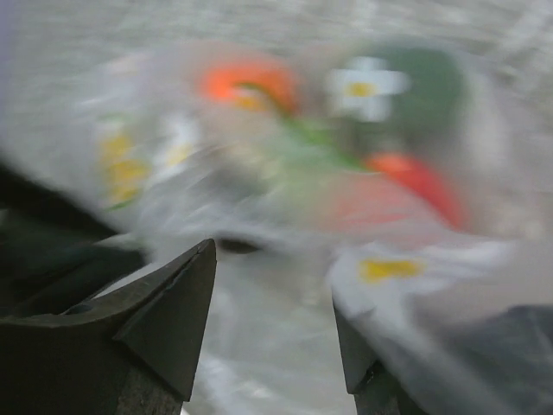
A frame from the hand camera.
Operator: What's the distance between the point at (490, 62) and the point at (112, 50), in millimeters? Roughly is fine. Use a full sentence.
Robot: The segment joining the point at (490, 62) and the point at (112, 50) has a length of 406 millimeters.
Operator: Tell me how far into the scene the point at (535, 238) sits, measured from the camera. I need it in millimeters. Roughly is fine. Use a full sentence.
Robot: The camera is separated from the point at (535, 238) by 203 millimeters.
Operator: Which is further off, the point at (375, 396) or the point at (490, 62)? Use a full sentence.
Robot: Seen from the camera, of the point at (375, 396) and the point at (490, 62) the further one is the point at (490, 62).
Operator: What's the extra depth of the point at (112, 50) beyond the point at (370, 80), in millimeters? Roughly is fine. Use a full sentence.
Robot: The difference in camera distance, the point at (112, 50) minus the point at (370, 80), is 161 millimeters.
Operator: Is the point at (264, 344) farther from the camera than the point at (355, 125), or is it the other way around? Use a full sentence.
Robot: In terms of distance to the camera, between the point at (264, 344) and the point at (355, 125) the larger belongs to the point at (264, 344).
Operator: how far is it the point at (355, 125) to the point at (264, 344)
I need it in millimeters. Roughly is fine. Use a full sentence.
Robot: Measured in 3D, the distance from the point at (355, 125) to the point at (264, 344) is 207 millimeters.
